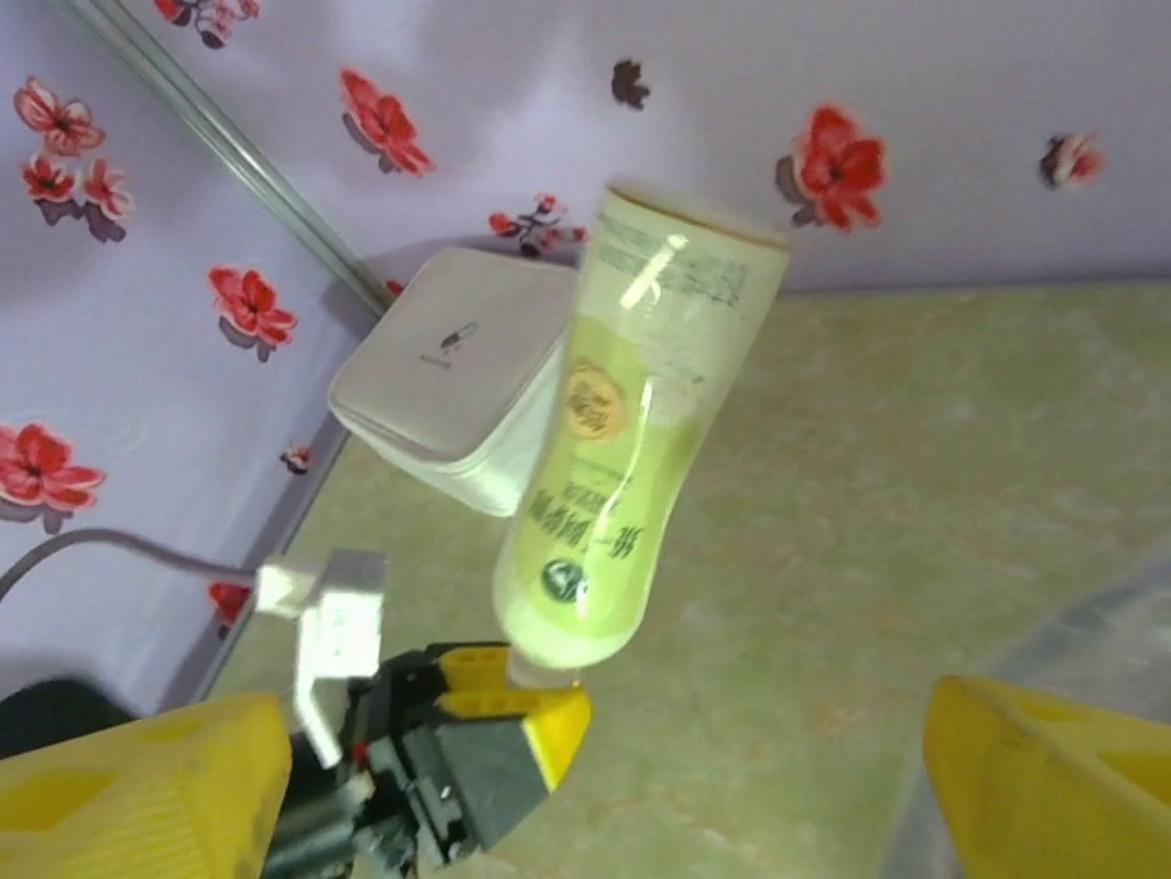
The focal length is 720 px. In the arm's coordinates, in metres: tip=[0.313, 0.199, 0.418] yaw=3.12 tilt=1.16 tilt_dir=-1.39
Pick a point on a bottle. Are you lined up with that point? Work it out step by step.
Bottle: pixel (641, 442)
Going straight down, the gripper lands: below the image
Error right in the image ≈ -0.026 m
Error up in the image ≈ 0.118 m
Image right, in the arm's axes = (cos(yaw), sin(yaw)) = (cos(3.12), sin(3.12)) = (-1.000, 0.022)
Image up, in the arm's axes = (-sin(yaw), cos(yaw)) = (-0.022, -1.000)
Move = error right · image right + error up · image up = -0.026 · (-1.000, 0.022) + 0.118 · (-0.022, -1.000) = (0.023, -0.119) m
Goal = tip + move = (0.313, 0.199) + (0.023, -0.119) = (0.336, 0.080) m
Length of the move = √(0.023² + (-0.119)²) = 0.121 m
Lined up (within 0.02 m)? 0.121 ≥ 0.02, so no
